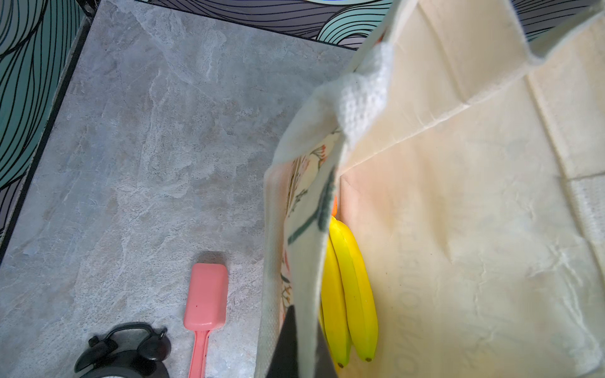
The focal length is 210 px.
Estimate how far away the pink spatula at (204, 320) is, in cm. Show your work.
Actual span ~ 4.9 cm
Edge pixels: (183, 319), (224, 322)
Span in pixels = sqrt((224 - 183)**2 + (322 - 319)**2) = 41 px
Distance = focal length * actual span / span in pixels = 210 * 4.9 / 41 = 25.1 cm
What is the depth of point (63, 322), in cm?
26.1
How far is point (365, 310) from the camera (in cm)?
24.6
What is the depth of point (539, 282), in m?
0.187
